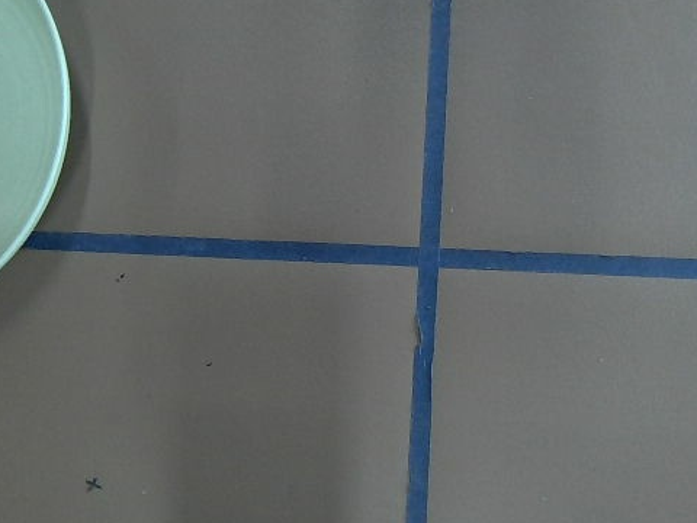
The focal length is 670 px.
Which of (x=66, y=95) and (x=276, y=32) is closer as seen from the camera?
(x=66, y=95)

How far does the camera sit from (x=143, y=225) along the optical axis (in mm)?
355

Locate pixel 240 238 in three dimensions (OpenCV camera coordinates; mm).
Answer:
(-56, -12, 352)

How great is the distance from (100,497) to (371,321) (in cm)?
16.6

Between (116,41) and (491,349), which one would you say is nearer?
(491,349)

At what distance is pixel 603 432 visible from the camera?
0.333 m

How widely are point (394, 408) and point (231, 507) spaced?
9.7 cm

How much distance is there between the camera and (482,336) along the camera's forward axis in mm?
340

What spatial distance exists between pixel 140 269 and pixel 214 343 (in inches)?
2.18

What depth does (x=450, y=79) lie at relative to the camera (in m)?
0.348

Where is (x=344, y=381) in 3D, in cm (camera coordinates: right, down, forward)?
(-0.2, 6.1, 34.4)

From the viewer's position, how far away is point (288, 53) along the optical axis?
13.98 inches

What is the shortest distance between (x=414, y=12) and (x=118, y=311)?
0.221m

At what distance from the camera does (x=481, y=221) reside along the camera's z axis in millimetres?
343

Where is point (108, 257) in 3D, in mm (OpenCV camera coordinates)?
(-126, -2, 356)

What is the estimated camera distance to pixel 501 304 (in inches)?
13.40

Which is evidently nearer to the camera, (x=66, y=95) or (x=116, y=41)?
(x=66, y=95)

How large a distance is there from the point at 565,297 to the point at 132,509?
24.6cm

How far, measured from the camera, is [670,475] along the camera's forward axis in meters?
0.330

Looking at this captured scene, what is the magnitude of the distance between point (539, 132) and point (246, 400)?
0.670ft

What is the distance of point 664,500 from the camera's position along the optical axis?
330mm
